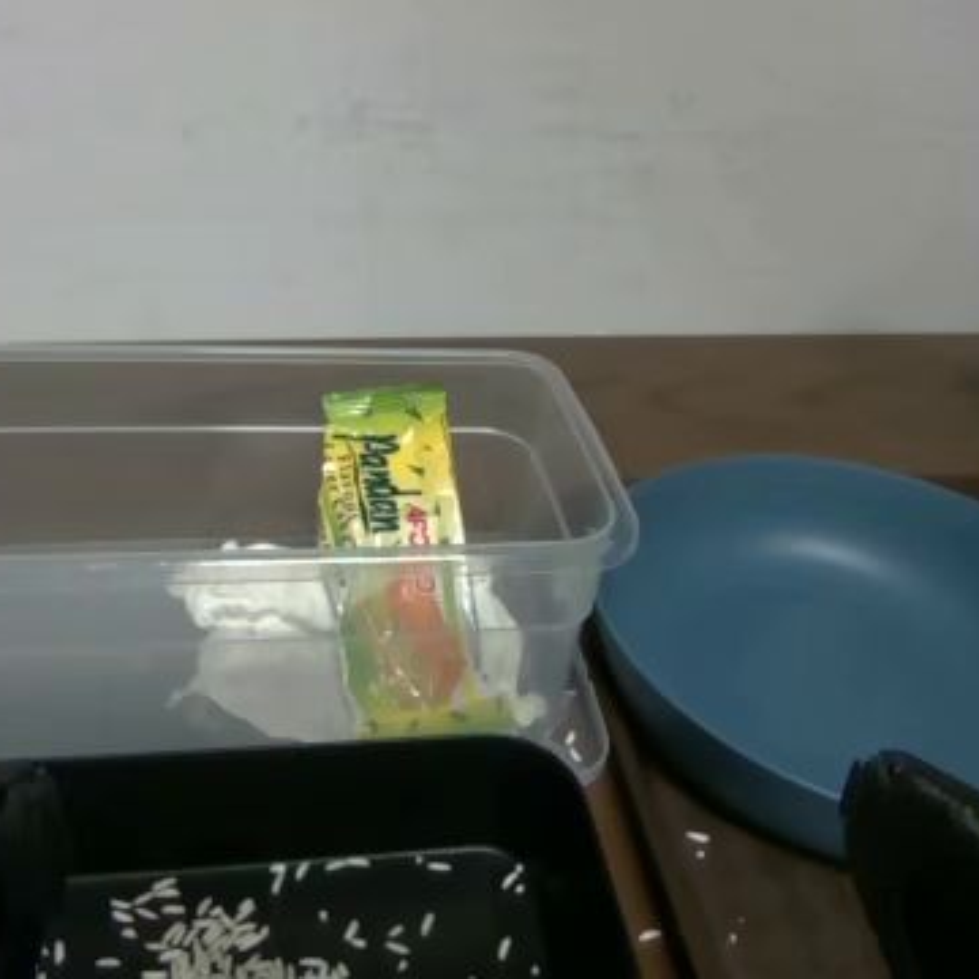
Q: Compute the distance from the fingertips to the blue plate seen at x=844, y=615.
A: ~0.326 m.
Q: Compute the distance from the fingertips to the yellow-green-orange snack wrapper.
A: ~0.222 m.
